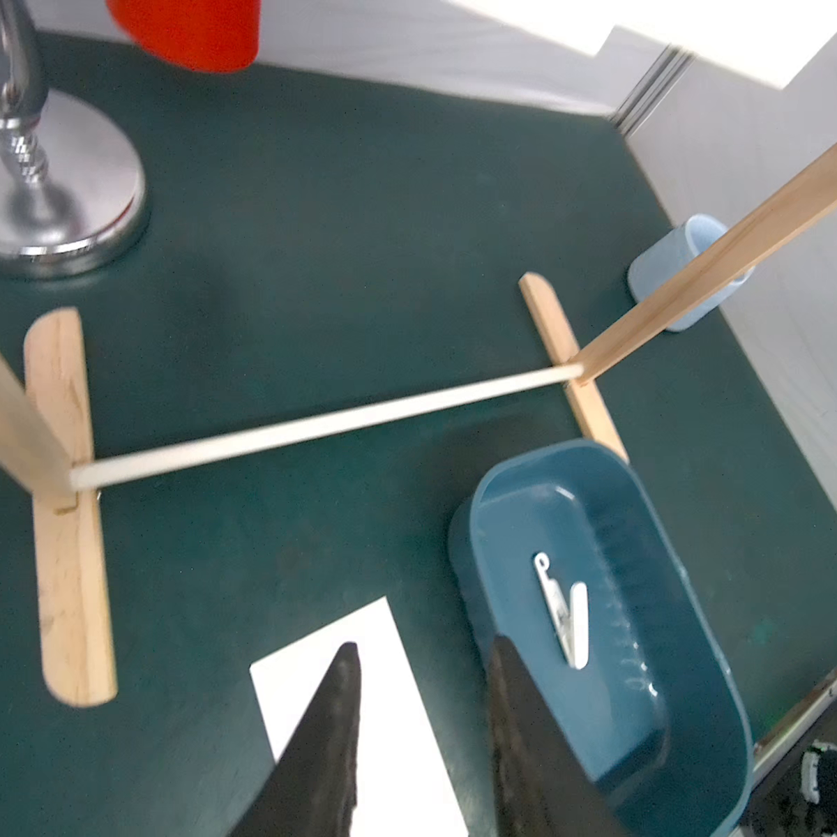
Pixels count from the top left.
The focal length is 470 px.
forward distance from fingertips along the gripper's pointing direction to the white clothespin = 19.5 cm
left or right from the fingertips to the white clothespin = right
